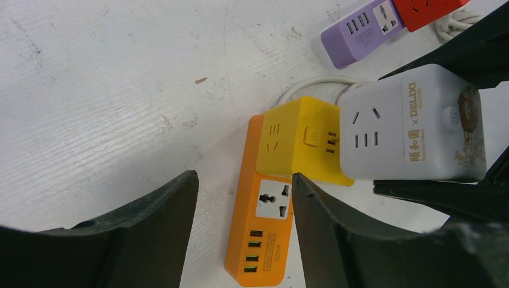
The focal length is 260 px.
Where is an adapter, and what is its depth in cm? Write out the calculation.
Position in the image: (412, 134)
Edge pixels: (410, 69), (413, 179)
Size in pixels = √((413 - 410)² + (179 - 69)²) = 110 px
True size ≈ 5.5 cm
Distance from the camera = focal length × true size / size in pixels = 260 × 5.5 / 110 = 13.0 cm
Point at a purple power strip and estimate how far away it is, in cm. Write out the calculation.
Position in the image: (366, 29)
Edge pixels: (351, 14), (373, 50)
Size in pixels = √((373 - 351)² + (50 - 14)²) = 42 px
True size ≈ 4.8 cm
Distance from the camera = focal length × true size / size in pixels = 260 × 4.8 / 42 = 29.7 cm
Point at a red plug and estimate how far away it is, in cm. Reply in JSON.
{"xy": [419, 11], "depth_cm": 30.1}
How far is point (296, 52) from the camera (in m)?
0.292
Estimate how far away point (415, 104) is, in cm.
12.4
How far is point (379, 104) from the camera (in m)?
0.141
